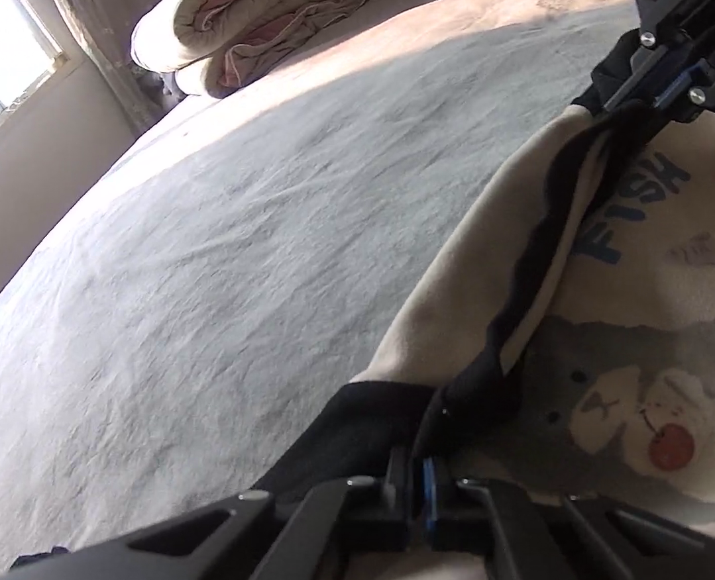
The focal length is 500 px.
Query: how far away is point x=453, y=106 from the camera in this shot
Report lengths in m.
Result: The depth is 0.39 metres.
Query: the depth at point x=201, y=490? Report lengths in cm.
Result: Maybe 23 centimetres.
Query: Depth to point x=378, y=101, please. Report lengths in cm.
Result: I'd estimate 48 centimetres.
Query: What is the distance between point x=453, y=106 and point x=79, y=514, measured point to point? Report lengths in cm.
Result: About 42 centimetres, straight-line.
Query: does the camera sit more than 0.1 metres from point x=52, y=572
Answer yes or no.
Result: no
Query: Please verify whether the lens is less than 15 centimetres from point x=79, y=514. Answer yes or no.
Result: no
